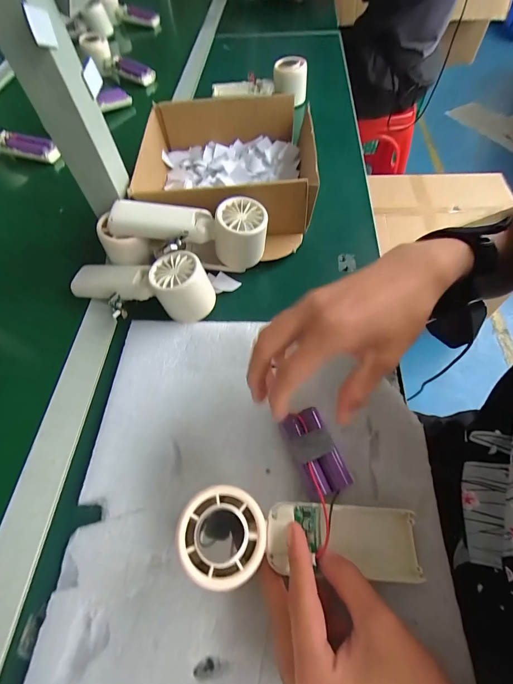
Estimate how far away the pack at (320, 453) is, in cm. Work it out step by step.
Opposite edges: (293, 413), (335, 497)
Physical span: about 7.6 cm
Span in the image = sqrt((335 - 293)^2 + (497 - 413)^2) = 94 px
Focal length: about 320 px
Distance = focal length * physical span / span in the image = 320 * 7.6 / 94 = 25.9 cm
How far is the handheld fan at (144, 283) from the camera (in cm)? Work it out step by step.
Opposite edges: (78, 270), (215, 305)
Physical span: about 14.9 cm
Span in the image = sqrt((215 - 78)^2 + (305 - 270)^2) = 141 px
Distance = focal length * physical span / span in the image = 320 * 14.9 / 141 = 33.8 cm
